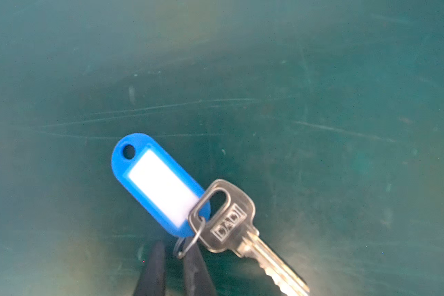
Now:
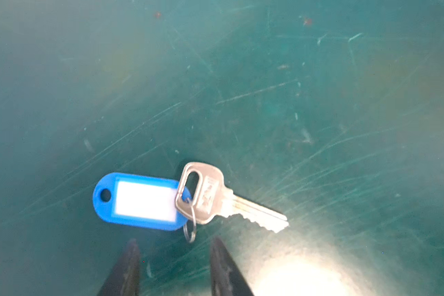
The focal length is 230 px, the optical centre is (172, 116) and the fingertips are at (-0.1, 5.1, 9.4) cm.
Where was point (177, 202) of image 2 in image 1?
[192, 212]
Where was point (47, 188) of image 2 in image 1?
[74, 116]
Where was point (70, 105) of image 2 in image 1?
[130, 40]
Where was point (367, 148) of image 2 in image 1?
out of view
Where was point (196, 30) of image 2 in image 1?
[314, 20]
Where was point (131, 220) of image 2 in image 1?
[139, 195]
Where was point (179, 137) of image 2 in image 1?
[234, 137]
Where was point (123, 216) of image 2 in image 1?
[134, 185]
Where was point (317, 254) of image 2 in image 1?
out of view
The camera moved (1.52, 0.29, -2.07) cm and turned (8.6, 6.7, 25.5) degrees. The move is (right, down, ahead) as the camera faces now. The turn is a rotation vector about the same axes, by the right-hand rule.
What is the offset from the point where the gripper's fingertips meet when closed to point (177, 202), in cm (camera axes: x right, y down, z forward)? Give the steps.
Same point in image 1: (192, 212)
Lens distortion: small
Without the rotation = (192, 212) rotated by (-8.6, -6.7, -25.5) degrees = (216, 239)
Disparity in x = 216 - 177 = 39 px
Pixels from centre = 216 - 172 = 44 px
Depth = (focal length * move right - pixels from centre * move ahead) / disparity = (230 * 1.52 - 44 * (-2.07)) / 39 = (349.6 - (-91.08)) / 39 = 440.68 / 39 = 11.3 cm
Right of the camera ≈ 0.2 cm
Down from the camera ≈ 3.9 cm
Offset = (right, down, depth) - fingertips = (0.2, 3.9, 11.3) - (-0.1, 5.1, 9.4) = (0.3, -1.2, 1.9) cm
Is that point where the fingertips would close? no
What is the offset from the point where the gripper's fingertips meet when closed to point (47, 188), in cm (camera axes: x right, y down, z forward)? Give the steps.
Same point in image 1: (74, 116)
Lens distortion: small, but non-square pixels can throw off triangulation
Depth by eye ≈ 11.9 cm
Right of the camera ≈ -6.5 cm
Down from the camera ≈ 3.4 cm
Offset = (right, down, depth) - fingertips = (-6.5, 3.4, 11.9) - (-0.1, 5.1, 9.4) = (-6.4, -1.7, 2.5) cm
Is that point where the fingertips would close? no
